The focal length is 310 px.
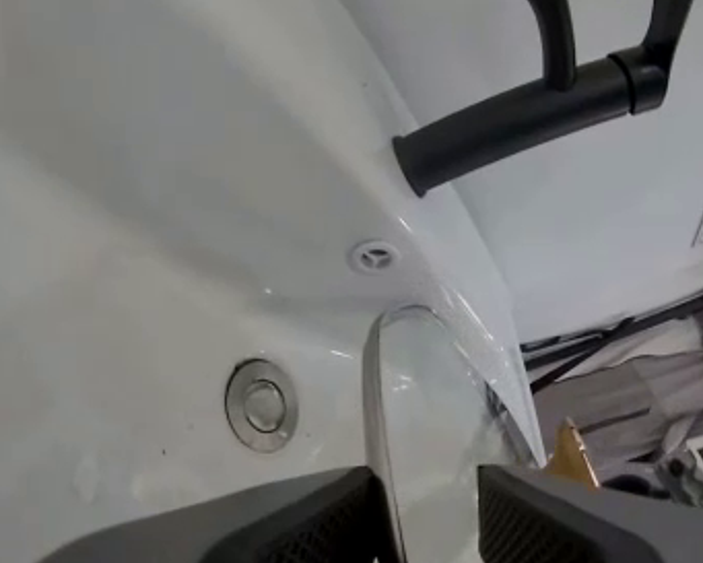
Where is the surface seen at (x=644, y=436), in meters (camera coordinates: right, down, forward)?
(0.681, 0.368, 0.478)

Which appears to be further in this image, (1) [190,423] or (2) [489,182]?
(2) [489,182]

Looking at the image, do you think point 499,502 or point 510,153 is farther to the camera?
point 510,153

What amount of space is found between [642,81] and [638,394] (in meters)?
0.752

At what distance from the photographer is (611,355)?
543 millimetres

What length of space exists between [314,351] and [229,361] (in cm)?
7.2

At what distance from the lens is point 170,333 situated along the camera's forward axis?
15.8 centimetres

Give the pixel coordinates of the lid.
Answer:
(433, 483)

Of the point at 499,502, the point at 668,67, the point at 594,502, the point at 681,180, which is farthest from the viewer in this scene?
the point at 681,180

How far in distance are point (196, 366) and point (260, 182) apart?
0.102 m

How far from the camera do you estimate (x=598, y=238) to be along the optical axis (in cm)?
35.3

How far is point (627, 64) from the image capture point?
117mm

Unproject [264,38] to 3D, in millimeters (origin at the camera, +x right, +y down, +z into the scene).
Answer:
(-40, -100, 115)

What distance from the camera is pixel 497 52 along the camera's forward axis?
20.6 centimetres

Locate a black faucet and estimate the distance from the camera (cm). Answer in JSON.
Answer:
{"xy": [559, 110], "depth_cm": 14.5}

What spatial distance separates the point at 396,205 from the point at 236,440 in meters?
0.163

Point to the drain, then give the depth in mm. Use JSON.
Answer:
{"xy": [258, 401], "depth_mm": 194}

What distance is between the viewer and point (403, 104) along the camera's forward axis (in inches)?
8.78

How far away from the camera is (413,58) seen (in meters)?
0.217

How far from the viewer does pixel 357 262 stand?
0.190 meters
